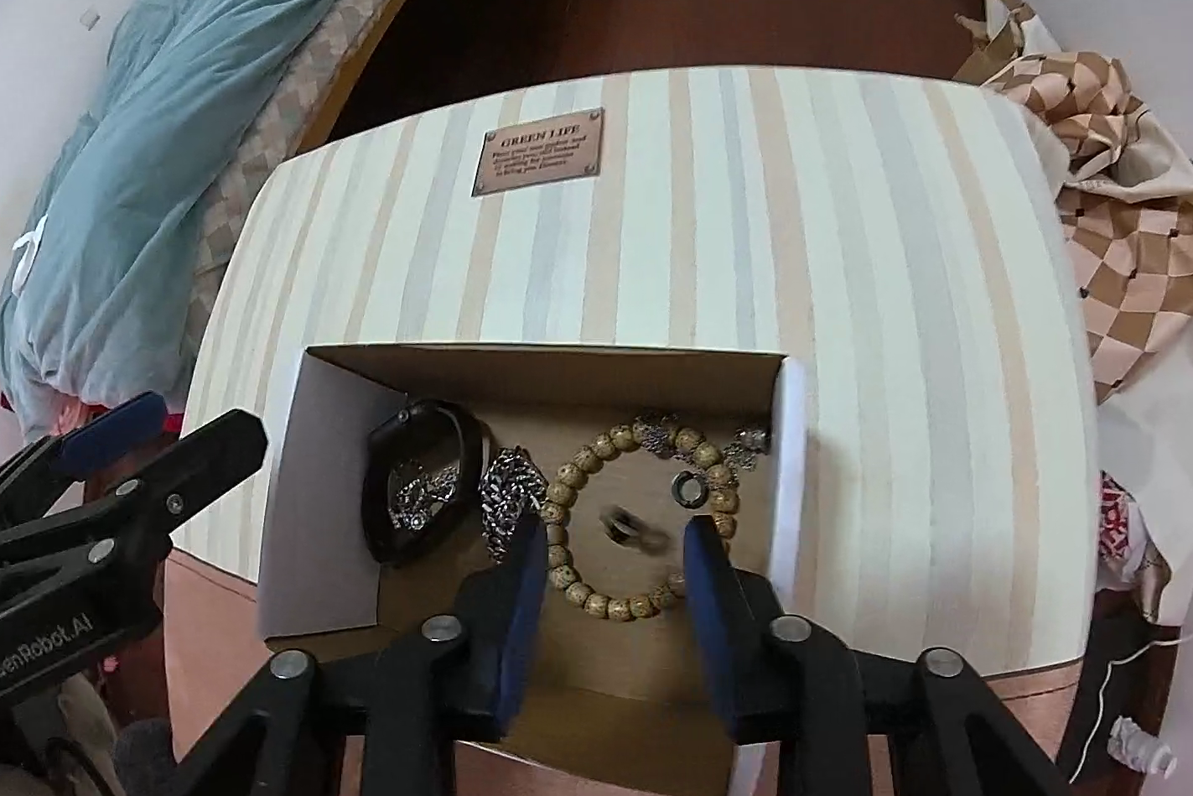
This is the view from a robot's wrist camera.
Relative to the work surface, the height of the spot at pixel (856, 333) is 0.0 cm.
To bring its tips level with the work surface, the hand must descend 6.7 cm.
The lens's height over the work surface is 19.7 cm.
